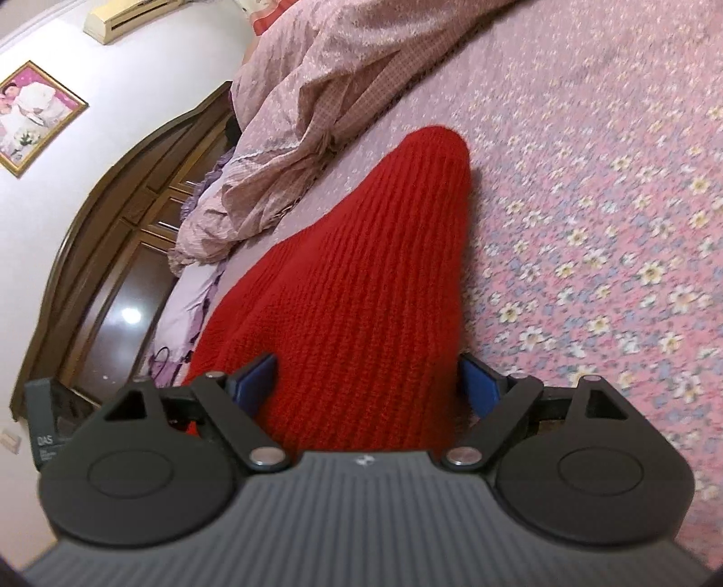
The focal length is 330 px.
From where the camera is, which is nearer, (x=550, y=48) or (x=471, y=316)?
(x=471, y=316)

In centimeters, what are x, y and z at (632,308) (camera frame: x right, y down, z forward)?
(10.5, 1.2, 10.2)

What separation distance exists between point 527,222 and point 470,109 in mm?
175

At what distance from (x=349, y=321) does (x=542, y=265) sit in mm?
99

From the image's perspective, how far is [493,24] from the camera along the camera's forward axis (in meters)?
0.344

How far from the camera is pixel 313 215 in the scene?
0.484 metres

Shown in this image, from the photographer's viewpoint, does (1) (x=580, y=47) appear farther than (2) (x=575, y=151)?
Yes

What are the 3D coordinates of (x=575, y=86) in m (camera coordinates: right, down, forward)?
(0.157, -0.145, 0.185)

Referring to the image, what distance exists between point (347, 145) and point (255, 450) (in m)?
0.547

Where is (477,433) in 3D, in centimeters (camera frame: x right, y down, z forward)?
(2.4, 3.3, 6.4)

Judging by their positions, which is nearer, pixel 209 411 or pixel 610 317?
pixel 209 411

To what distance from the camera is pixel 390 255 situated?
0.144m

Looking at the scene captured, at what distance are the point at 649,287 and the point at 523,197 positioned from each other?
0.100 metres

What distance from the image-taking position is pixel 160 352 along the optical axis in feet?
2.791

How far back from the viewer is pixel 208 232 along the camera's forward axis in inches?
32.55

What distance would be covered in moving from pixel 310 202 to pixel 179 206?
108.0 centimetres

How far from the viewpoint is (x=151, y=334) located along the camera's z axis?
1042 mm

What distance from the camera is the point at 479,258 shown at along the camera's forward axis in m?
0.189

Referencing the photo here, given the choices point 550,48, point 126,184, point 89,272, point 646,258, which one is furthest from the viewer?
point 126,184

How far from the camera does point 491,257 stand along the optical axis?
0.181 m

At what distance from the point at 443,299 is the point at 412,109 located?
348mm

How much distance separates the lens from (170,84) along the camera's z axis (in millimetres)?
1506

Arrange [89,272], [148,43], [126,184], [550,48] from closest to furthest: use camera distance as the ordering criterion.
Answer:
[550,48] < [89,272] < [126,184] < [148,43]
